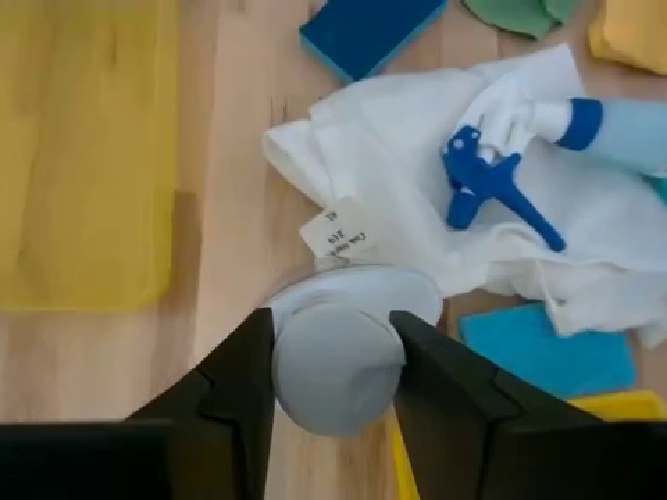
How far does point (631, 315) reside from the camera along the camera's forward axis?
0.284 m

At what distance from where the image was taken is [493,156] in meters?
0.299

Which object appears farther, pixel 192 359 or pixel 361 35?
pixel 361 35

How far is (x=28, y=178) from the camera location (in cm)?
31.4

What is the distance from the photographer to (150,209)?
318mm

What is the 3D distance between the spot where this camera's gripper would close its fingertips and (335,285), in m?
0.012

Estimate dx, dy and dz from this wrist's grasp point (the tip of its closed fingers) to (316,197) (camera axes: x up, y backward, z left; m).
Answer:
(0.055, -0.191, 0.013)

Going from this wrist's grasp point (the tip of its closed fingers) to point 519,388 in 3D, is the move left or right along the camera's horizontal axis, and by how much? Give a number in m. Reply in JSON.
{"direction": "right", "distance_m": 0.027}

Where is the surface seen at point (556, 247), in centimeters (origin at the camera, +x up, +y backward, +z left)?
(0.1, -29.8, -14.1)

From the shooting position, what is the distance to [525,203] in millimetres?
298

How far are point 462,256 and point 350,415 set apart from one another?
0.194m

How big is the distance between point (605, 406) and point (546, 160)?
6.26 inches

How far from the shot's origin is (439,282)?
26.9cm

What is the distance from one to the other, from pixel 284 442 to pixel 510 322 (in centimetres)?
17.1

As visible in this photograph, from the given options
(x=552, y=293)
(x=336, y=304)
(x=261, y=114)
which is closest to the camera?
(x=336, y=304)

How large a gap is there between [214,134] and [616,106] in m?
0.270

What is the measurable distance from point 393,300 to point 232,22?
316mm

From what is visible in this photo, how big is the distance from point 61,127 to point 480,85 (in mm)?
305

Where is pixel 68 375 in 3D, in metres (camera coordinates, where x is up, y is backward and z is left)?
(-0.086, -0.292, 0.182)

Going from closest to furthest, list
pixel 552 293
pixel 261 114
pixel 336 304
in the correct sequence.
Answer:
pixel 336 304 < pixel 552 293 < pixel 261 114

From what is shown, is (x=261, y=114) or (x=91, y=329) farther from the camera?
(x=261, y=114)

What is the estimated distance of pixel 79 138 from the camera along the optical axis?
32.3cm

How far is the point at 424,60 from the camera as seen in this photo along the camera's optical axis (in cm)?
35.8

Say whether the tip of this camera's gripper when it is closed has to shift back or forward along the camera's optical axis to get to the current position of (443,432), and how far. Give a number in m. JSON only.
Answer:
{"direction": "back", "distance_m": 0.034}

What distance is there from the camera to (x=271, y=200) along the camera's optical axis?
1.075 feet

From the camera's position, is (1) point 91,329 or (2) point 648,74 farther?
(2) point 648,74

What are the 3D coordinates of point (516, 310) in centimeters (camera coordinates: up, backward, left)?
(-4.0, -31.1, -12.1)
